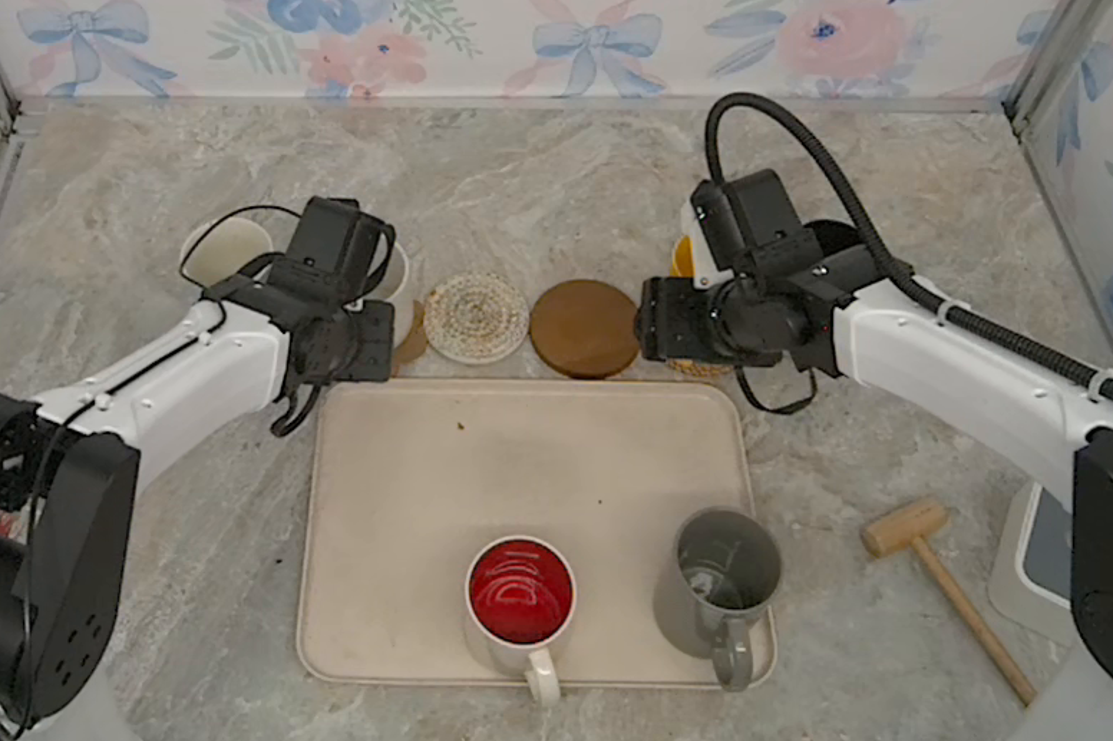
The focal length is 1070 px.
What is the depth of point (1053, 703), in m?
0.589
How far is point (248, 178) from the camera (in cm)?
116.6
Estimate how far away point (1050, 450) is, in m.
0.521
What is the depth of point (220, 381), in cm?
60.2
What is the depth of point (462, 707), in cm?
82.6
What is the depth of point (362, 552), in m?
0.891
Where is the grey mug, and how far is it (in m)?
(717, 569), 0.874 m
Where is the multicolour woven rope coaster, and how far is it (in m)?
(472, 321), 1.037 m
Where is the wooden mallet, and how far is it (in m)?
(911, 523), 0.901 m
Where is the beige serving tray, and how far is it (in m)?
(610, 472), 0.959 m
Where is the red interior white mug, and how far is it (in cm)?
(521, 589), 86.3 cm
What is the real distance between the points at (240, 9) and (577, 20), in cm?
37.0
